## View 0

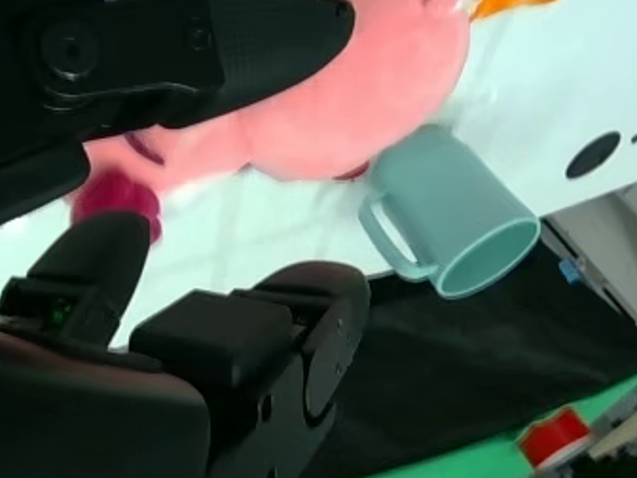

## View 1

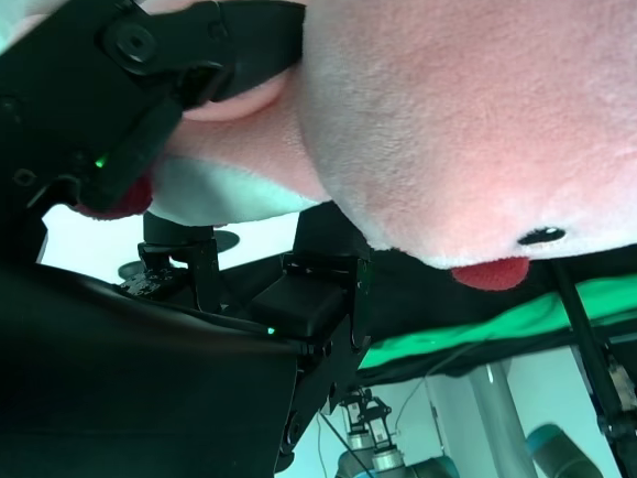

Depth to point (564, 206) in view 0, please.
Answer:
75.7 cm
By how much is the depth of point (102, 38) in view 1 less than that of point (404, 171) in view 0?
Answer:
43.4 cm
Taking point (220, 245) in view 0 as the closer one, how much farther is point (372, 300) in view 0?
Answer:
39.9 cm
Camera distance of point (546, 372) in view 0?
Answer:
96.9 cm
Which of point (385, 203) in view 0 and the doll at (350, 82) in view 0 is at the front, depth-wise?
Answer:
the doll at (350, 82) in view 0
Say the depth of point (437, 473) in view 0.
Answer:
93.3 cm
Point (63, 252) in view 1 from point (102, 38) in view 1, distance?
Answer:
33.7 cm
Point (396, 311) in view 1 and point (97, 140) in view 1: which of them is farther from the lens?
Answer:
point (396, 311) in view 1
